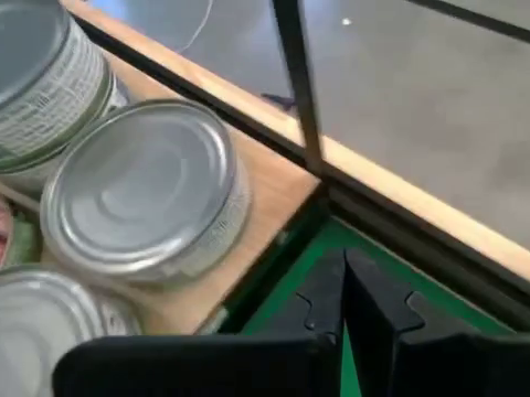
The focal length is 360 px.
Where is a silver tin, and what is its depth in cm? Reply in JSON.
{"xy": [140, 189], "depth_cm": 15.1}
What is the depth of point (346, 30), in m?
1.517
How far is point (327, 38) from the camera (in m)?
1.511
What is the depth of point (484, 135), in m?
1.197
